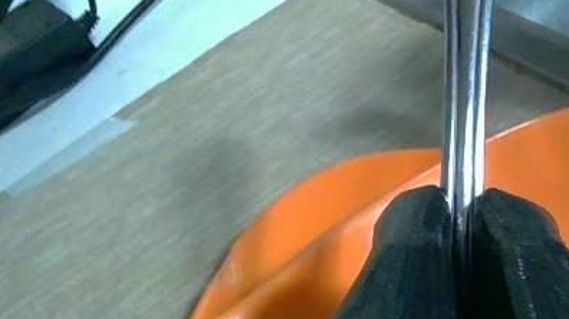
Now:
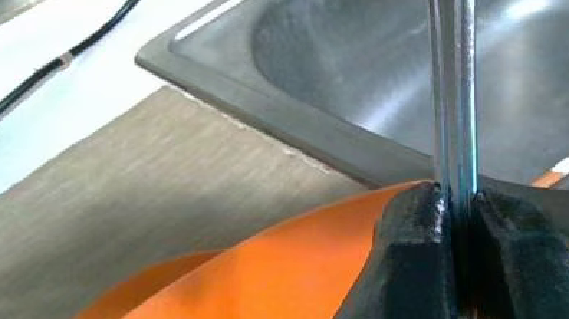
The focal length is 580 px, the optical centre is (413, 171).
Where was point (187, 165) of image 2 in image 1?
[356, 61]
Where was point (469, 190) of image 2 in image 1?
on the gripper
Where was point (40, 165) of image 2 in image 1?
[200, 55]
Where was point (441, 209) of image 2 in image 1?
on the gripper
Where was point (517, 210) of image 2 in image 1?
on the gripper
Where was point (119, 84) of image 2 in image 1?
out of view
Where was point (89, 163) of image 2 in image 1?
[250, 54]
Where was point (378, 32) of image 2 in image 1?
out of view
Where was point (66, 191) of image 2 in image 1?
[230, 82]
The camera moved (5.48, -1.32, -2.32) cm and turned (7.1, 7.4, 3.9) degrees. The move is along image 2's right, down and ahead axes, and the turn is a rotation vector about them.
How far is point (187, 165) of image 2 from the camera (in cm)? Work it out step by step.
Same point in image 1: (356, 61)
Lens distortion: small
Corrected for the turn = (356, 61) rotated by (-7.1, -7.4, -3.9) degrees = (275, 139)
Disparity in x = 275 - 187 = 88 px
Pixels from centre = 275 - 413 = -138 px
Depth = (focal length * move right - pixels from centre * move ahead) / disparity = (580 * 5.48 - (-138) * (-2.32)) / 88 = (3178.4 - 320.16) / 88 = 2858.24 / 88 = 32.5 cm
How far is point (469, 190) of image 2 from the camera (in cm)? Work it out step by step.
Same point in image 1: it moves with the camera, so can't triangulate
Depth by eye ≈ 9.9 cm
